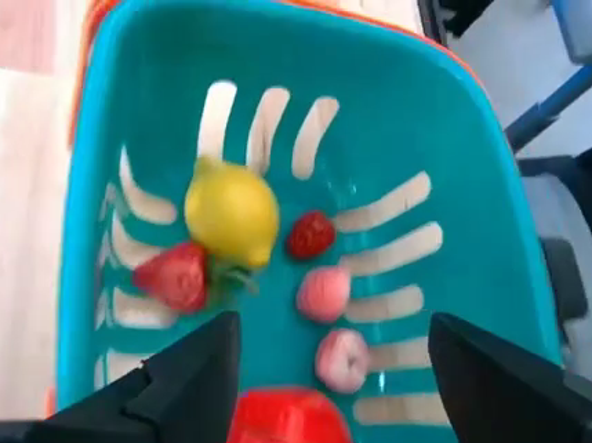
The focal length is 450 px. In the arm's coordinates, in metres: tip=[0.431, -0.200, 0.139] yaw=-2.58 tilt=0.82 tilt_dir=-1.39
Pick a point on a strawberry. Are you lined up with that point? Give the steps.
Strawberry: at (175, 275)
Going straight down, the gripper lands at: (221, 386)
Offset right in the picture ≈ -0.031 m
Offset up in the picture ≈ 0.043 m
Picture right, in the arm's axes = (cos(yaw), sin(yaw)) = (cos(-2.58), sin(-2.58)) = (-0.846, -0.533)
Picture up, in the arm's axes = (-sin(yaw), cos(yaw)) = (0.533, -0.846)
Move = offset right × picture right + offset up × picture up = -0.031 × (-0.846, -0.533) + 0.043 × (0.533, -0.846) = (0.049, -0.020) m
New position = tip + move = (0.431, -0.200) + (0.049, -0.020) = (0.480, -0.220) m
Distance to move = √(0.049² + (-0.020)²) = 0.053 m
Lined up (within 0.02 m)? 0.053 ≥ 0.02, so no
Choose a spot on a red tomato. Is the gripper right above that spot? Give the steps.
Red tomato: at (284, 435)
Going straight down, the gripper lands at: (221, 386)
Offset right in the picture ≈ 0.014 m
Offset up in the picture ≈ -0.023 m
Picture right, in the arm's axes = (cos(yaw), sin(yaw)) = (cos(-2.58), sin(-2.58)) = (-0.846, -0.533)
Picture up, in the arm's axes = (-sin(yaw), cos(yaw)) = (0.533, -0.846)
Move = offset right × picture right + offset up × picture up = 0.014 × (-0.846, -0.533) + (-0.023) × (0.533, -0.846) = (-0.024, 0.012) m
New position = tip + move = (0.431, -0.200) + (-0.024, 0.012) = (0.407, -0.188) m
Distance to move = √((-0.024)² + 0.012²) = 0.027 m
Lined up (within 0.02 m)? 0.027 ≥ 0.02, so no
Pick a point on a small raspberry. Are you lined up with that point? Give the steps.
Small raspberry: at (312, 235)
Going straight down, the gripper lands at: (221, 386)
Offset right in the picture ≈ 0.039 m
Offset up in the picture ≈ 0.077 m
Picture right, in the arm's axes = (cos(yaw), sin(yaw)) = (cos(-2.58), sin(-2.58)) = (-0.846, -0.533)
Picture up, in the arm's axes = (-sin(yaw), cos(yaw)) = (0.533, -0.846)
Move = offset right × picture right + offset up × picture up = 0.039 × (-0.846, -0.533) + 0.077 × (0.533, -0.846) = (0.008, -0.086) m
New position = tip + move = (0.431, -0.200) + (0.008, -0.086) = (0.439, -0.286) m
Distance to move = √(0.008² + (-0.086)²) = 0.086 m
Lined up (within 0.02 m)? 0.086 ≥ 0.02, so no
